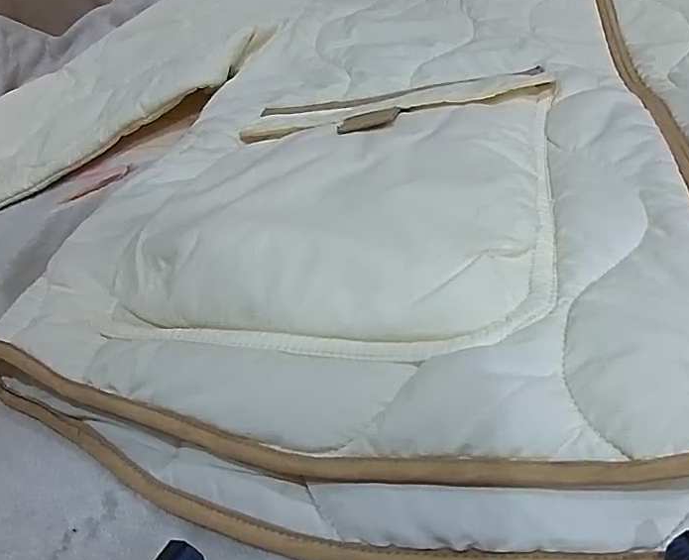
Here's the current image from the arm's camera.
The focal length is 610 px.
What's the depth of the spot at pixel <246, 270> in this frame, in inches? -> 8.4 in
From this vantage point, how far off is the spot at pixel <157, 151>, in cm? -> 39.7 cm
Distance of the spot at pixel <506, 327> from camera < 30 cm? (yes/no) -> yes
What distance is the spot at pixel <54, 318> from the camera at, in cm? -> 25.2 cm
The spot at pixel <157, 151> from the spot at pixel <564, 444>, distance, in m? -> 0.343 m
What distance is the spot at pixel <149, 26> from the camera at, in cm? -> 49.1 cm
